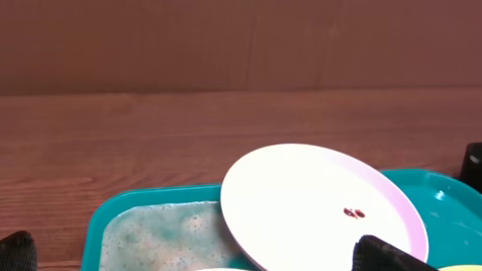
### distance from fingertips to the tray at (471, 228)?
A: 4.3 centimetres B: 37.0 centimetres C: 8.8 centimetres D: 18.0 centimetres
B

